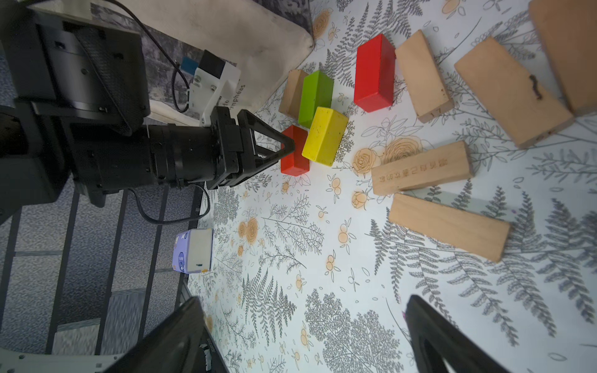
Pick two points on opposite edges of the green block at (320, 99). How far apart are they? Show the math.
Actual size: about 4.0 cm
Edges: (301, 97), (331, 101)
Size in pixels = sqrt((331 - 301)^2 + (101 - 97)^2) = 30 px
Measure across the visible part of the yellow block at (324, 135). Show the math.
Actual size: about 3.9 cm
Edges: (309, 130), (340, 141)
Size in pixels = sqrt((340 - 309)^2 + (141 - 130)^2) = 33 px
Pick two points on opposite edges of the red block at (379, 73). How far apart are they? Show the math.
Actual size: about 3.7 cm
Edges: (356, 72), (394, 74)
Size in pixels = sqrt((394 - 356)^2 + (74 - 72)^2) = 38 px
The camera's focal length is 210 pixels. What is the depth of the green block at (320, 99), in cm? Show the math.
Depth = focal length * actual size / size in pixels = 210 * 4.0 / 30 = 28.0 cm
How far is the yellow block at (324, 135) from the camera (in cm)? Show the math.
Depth = focal length * actual size / size in pixels = 210 * 3.9 / 33 = 24.8 cm
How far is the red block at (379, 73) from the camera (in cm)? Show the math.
Depth = focal length * actual size / size in pixels = 210 * 3.7 / 38 = 20.4 cm
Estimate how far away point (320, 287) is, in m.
0.250
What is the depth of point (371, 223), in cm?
21.2
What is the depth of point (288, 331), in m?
0.281
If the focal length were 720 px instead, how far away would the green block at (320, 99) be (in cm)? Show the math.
Depth = focal length * actual size / size in pixels = 720 * 4.0 / 30 = 96.0 cm
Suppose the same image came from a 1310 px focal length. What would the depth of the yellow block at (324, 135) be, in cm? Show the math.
Depth = focal length * actual size / size in pixels = 1310 * 3.9 / 33 = 154.8 cm
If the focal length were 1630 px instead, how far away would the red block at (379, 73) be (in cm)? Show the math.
Depth = focal length * actual size / size in pixels = 1630 * 3.7 / 38 = 158.7 cm
